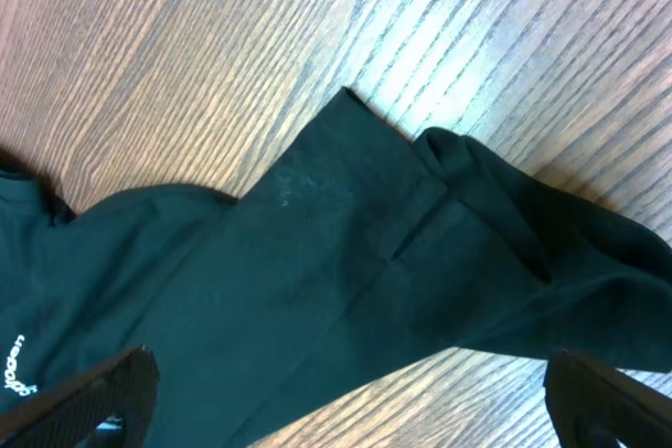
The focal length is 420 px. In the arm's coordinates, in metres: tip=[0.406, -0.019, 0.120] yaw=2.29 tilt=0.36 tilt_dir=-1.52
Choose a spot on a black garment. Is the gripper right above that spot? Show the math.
Black garment: at (396, 251)
Going straight down, the gripper lands at: (421, 238)
Offset right in the image ≈ -0.013 m
Offset up in the image ≈ -0.009 m
Image right, in the arm's axes = (cos(yaw), sin(yaw)) = (cos(2.29), sin(2.29)) = (-0.659, 0.752)
Image up, in the arm's axes = (-sin(yaw), cos(yaw)) = (-0.752, -0.659)
Move = offset right × image right + offset up × image up = -0.013 × (-0.659, 0.752) + (-0.009) × (-0.752, -0.659) = (0.015, -0.004) m
Target = tip + move = (0.406, -0.019) + (0.015, -0.004) = (0.421, -0.023) m
Length of the move = √(0.015² + (-0.004)²) = 0.016 m
Lined up (within 0.02 m)? 0.016 < 0.02, so yes
